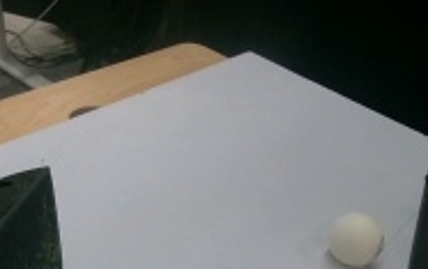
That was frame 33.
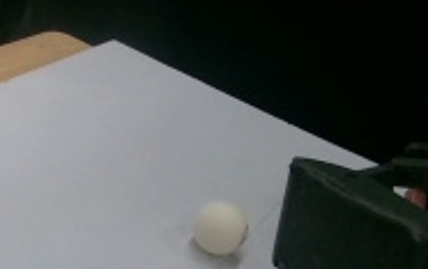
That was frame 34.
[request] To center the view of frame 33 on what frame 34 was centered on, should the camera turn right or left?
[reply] Right
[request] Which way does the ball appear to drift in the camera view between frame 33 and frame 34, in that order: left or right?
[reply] Left
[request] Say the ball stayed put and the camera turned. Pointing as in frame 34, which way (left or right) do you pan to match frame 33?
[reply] Left
